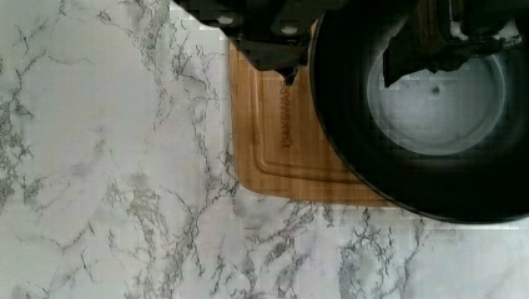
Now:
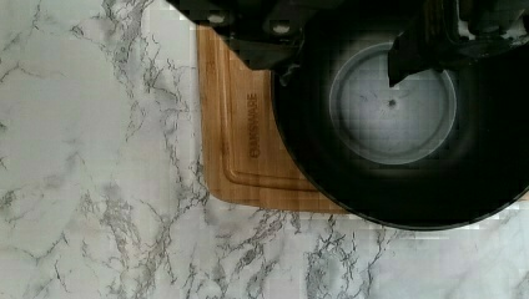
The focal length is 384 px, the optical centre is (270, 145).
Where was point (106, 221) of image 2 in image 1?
[133, 211]
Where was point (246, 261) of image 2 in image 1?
[276, 253]
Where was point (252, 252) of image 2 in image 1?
[282, 245]
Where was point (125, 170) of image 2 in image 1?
[152, 159]
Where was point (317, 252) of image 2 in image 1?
[351, 246]
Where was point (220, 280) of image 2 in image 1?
[249, 273]
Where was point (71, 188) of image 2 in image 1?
[98, 177]
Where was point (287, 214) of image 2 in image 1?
[319, 207]
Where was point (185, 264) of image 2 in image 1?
[213, 256]
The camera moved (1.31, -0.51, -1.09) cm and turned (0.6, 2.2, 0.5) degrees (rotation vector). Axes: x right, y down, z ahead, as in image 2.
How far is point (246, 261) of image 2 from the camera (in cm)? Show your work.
In image 1: (276, 253)
Lens distortion: small
Corrected for the turn = (276, 253) rotated by (-0.6, -2.2, -0.5) degrees = (262, 257)
Shift in x = 262 − 246 = 16 px
Pixels from centre = 262 − 270 = -8 px
Depth = (focal length × move right − pixels from centre × move ahead) / shift = (384 × 1.31 − (-8) × (-1.09)) / 16 = (503.04 − 8.72) / 16 = 494.32 / 16 = 30.9 cm
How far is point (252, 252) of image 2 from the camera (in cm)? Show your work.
In image 1: (282, 245)
Lens distortion: small
Corrected for the turn = (282, 245) rotated by (-0.6, -2.2, -0.5) degrees = (268, 249)
Shift in x = 268 − 252 = 16 px
Pixels from centre = 268 − 270 = -2 px
Depth = (focal length × move right − pixels from centre × move ahead) / shift = (384 × 1.31 − (-2) × (-1.09)) / 16 = (503.04 − 2.18) / 16 = 500.86 / 16 = 31.3 cm
